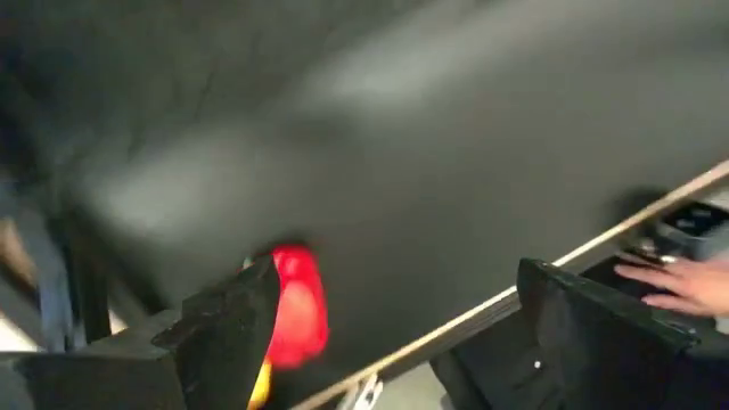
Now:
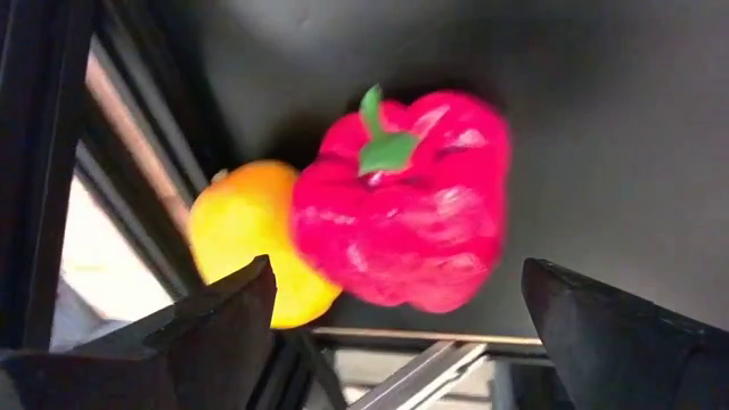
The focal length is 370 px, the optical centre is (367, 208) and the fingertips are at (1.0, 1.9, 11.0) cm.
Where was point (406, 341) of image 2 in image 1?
[328, 402]
